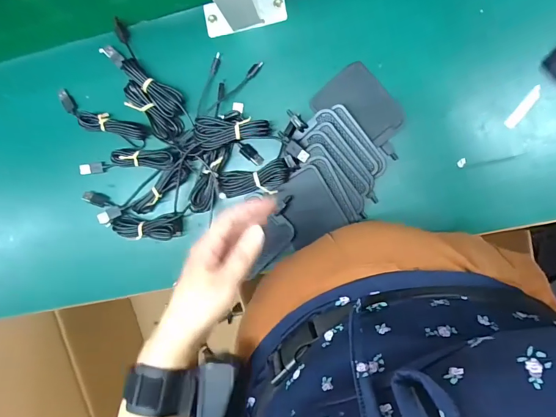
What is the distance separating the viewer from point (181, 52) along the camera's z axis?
1.597ft

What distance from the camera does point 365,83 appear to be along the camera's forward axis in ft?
1.494

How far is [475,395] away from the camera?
0.152 m

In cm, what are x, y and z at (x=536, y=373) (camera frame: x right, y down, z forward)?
(10.1, 6.4, 14.6)

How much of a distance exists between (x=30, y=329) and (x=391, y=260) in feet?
2.368

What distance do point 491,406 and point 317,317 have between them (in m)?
0.165

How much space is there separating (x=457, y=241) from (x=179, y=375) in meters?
0.283

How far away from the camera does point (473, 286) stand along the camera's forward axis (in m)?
0.288

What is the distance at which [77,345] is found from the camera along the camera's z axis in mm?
797

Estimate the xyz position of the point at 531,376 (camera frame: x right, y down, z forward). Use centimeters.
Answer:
(9.9, 6.6, 14.6)

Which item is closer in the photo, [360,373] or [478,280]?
[360,373]

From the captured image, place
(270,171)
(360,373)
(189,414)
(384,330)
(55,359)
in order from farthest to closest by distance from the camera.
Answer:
(55,359) → (270,171) → (189,414) → (384,330) → (360,373)

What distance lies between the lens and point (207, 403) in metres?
0.291

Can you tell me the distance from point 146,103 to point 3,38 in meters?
0.292

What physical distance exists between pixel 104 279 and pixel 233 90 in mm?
620

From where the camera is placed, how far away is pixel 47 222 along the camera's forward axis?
74.7 cm

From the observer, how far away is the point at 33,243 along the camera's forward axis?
2.343 feet

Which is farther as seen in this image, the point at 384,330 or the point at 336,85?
the point at 336,85

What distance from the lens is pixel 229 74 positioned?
1.561 feet

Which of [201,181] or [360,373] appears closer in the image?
[360,373]

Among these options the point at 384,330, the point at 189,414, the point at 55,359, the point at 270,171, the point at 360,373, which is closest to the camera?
the point at 360,373

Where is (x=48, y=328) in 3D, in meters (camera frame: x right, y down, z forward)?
(-0.457, 0.238, 0.745)

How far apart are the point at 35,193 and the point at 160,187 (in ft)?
1.311
